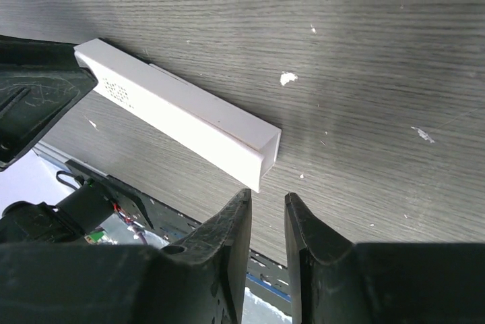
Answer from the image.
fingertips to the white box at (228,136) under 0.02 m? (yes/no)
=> no
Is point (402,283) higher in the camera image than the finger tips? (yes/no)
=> no
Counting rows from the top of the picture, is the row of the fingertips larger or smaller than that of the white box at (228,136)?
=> larger
